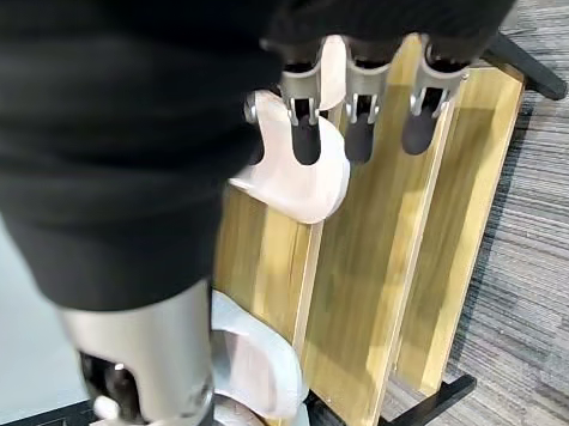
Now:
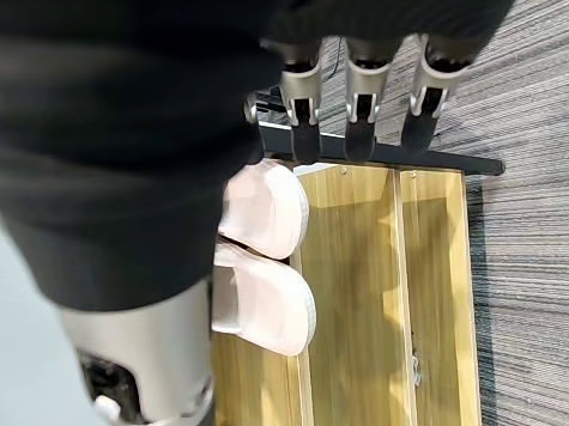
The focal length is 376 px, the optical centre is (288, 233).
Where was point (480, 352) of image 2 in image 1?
[471, 281]
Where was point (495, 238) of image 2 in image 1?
[526, 170]
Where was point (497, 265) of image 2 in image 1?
[518, 198]
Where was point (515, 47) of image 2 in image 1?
out of view
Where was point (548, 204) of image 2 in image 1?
out of view
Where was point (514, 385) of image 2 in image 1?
[492, 316]
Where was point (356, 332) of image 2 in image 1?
[363, 228]
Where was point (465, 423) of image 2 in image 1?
[436, 338]
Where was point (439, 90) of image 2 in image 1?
on the gripper
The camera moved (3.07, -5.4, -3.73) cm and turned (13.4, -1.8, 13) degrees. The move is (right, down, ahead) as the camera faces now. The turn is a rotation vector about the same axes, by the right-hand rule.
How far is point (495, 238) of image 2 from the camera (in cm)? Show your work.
Match in image 1: (526, 170)
Lens distortion: small
Corrected for the turn = (526, 170) rotated by (-13.4, 1.8, -13) degrees = (525, 205)
Parallax in y = 205 − 238 = -33 px
Pixels from centre = 205 − 233 = -28 px
Depth = (focal length × move down − pixels from centre × move ahead) / parallax = (376 × (-5.4) − (-28) × (-3.73)) / (-33) = (-2030.4 − 104.44) / (-33) = -2134.84 / (-33) = 64.7 cm
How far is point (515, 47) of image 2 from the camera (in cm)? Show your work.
Match in image 1: out of view, so can't triangulate
Depth ≈ 60.9 cm
